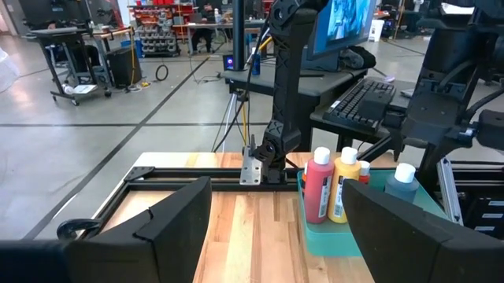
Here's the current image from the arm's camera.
(1) A list of the two items meant to run from right to left was accidentally written left to right. Which item heads that mistaken list, the white cap @ x=405, y=171 or the red bottle @ x=320, y=166?
Solution: The red bottle
(2) With the photo rotated by one half turn, is the white cap @ x=405, y=171 to the left or right of the red bottle @ x=320, y=166?
Solution: Left
